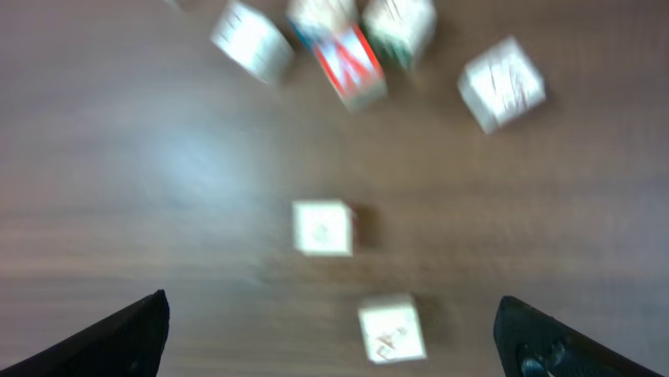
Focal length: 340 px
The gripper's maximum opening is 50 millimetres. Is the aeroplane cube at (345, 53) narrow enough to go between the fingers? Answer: Yes
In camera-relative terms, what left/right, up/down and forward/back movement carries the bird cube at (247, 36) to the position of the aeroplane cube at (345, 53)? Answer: 61 millimetres right, 17 millimetres down, 13 millimetres back
